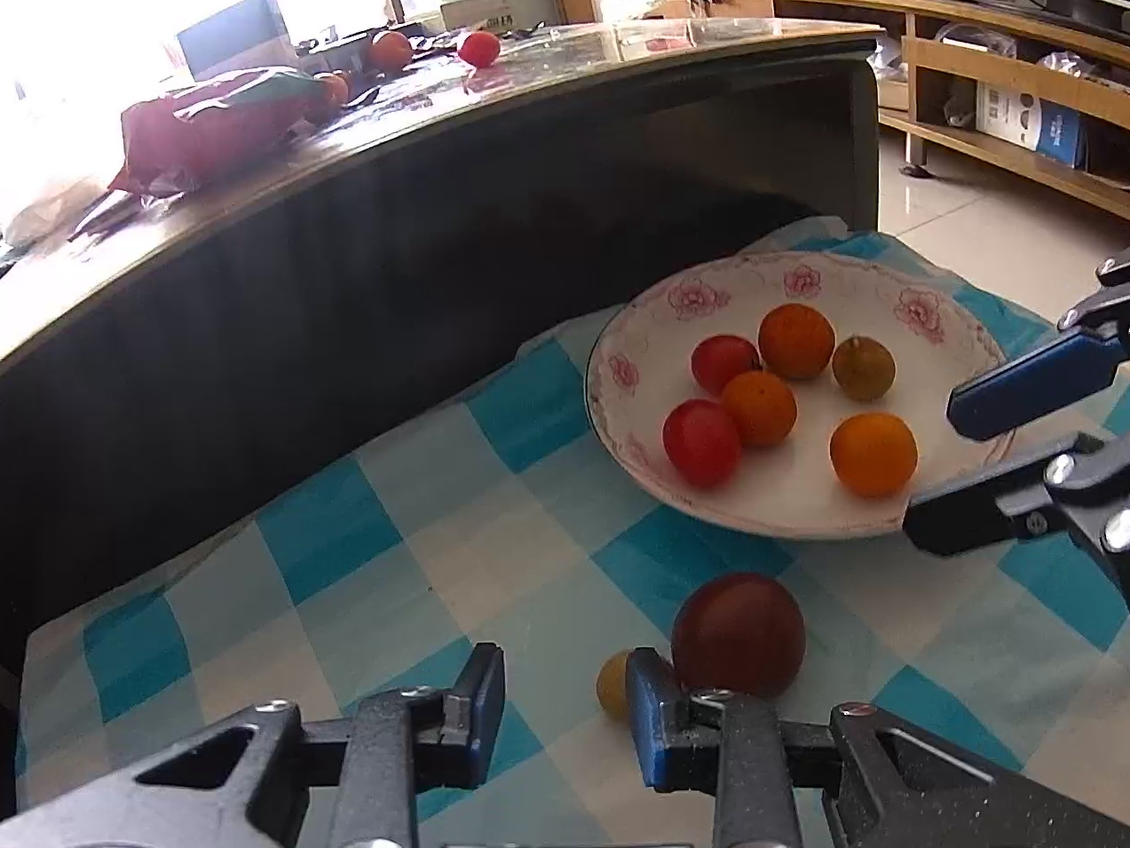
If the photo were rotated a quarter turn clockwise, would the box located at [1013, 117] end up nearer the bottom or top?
bottom
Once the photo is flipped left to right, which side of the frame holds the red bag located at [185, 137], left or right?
right
